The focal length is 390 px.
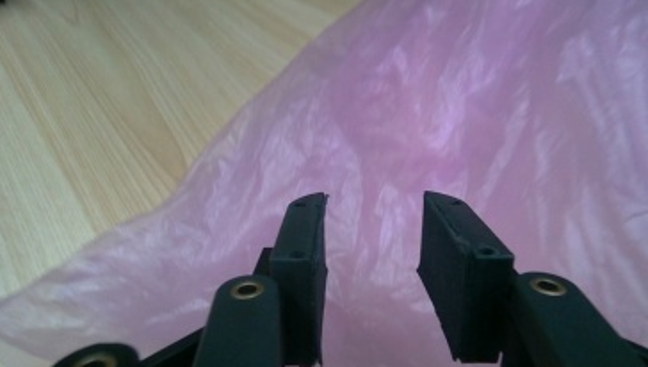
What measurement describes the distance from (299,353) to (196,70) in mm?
175

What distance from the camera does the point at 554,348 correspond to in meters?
0.052

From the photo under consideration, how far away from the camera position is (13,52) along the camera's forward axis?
0.214 metres

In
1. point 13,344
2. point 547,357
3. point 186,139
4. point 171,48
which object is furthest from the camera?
point 171,48

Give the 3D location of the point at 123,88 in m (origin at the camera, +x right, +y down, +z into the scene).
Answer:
(-0.099, -0.047, 0.198)

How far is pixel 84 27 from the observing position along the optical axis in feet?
0.751

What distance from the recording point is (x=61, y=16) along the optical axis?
0.769ft

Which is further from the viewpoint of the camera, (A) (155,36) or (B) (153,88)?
(A) (155,36)

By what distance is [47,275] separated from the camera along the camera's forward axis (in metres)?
0.140

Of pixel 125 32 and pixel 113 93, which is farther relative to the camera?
pixel 125 32

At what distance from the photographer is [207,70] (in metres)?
0.208

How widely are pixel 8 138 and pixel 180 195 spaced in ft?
0.284

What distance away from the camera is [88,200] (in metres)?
0.159

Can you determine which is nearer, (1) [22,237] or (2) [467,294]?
(2) [467,294]

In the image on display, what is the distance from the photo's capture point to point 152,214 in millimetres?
155

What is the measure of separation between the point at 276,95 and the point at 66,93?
102mm

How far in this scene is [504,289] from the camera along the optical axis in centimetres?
6.8

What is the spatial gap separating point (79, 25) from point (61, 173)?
111 mm

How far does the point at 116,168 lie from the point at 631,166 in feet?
0.746

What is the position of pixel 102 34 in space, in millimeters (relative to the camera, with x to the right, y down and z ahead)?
(-124, -84, 224)

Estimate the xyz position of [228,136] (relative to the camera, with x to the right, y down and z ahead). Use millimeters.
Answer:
(-43, -22, 180)

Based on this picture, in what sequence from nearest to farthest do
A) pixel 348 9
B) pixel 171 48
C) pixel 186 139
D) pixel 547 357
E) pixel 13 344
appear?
pixel 547 357
pixel 13 344
pixel 186 139
pixel 171 48
pixel 348 9

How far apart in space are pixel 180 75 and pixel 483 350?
190 millimetres
